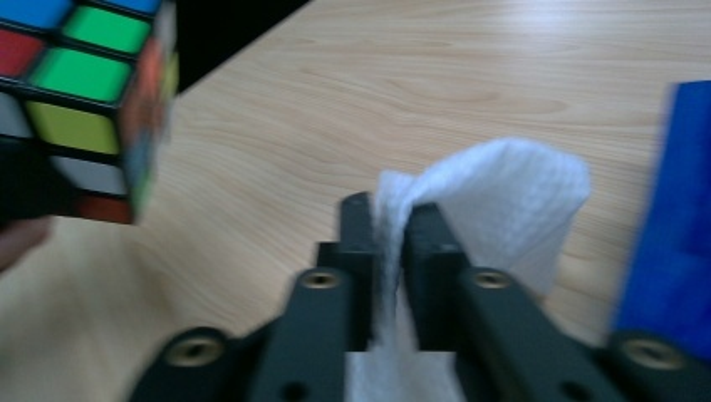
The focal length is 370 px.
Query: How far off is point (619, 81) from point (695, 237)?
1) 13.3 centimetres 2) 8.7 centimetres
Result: 1
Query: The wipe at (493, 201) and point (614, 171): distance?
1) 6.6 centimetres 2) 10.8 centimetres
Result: 2
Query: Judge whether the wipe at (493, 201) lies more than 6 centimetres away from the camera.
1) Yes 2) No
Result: 1
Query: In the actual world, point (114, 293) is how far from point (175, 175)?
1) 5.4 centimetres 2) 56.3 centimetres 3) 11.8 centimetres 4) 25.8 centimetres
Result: 3
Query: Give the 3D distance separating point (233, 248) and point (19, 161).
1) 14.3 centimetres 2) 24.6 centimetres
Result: 1
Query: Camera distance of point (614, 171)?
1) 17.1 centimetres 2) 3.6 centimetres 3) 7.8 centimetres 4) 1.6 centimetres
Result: 1
